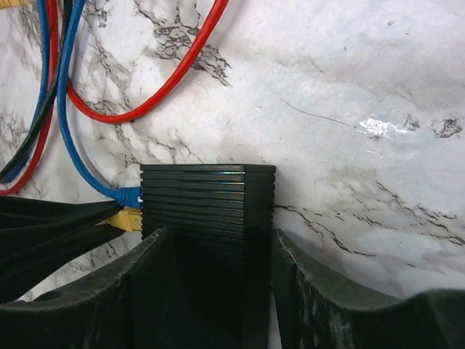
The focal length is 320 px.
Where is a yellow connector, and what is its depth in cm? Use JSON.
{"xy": [127, 220], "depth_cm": 18.9}
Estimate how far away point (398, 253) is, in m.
0.123
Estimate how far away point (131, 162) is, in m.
0.211
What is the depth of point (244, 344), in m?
0.134
